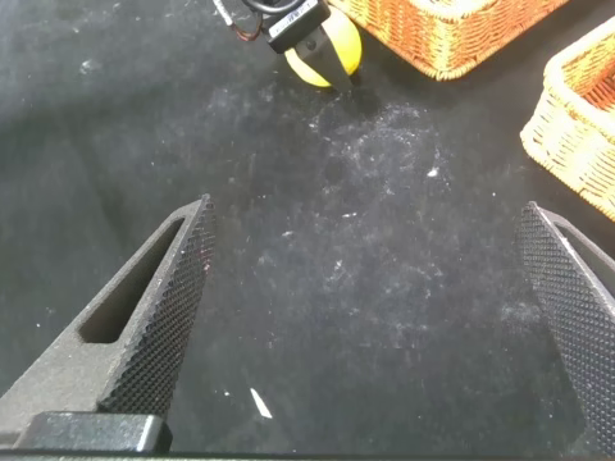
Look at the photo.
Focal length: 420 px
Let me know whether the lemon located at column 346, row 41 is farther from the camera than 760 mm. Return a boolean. False
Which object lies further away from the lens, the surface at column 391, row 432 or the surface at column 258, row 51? surface at column 258, row 51
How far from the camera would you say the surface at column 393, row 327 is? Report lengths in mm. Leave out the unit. 279
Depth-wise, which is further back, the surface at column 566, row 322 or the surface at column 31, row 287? surface at column 31, row 287
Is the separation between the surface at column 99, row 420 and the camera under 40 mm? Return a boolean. False
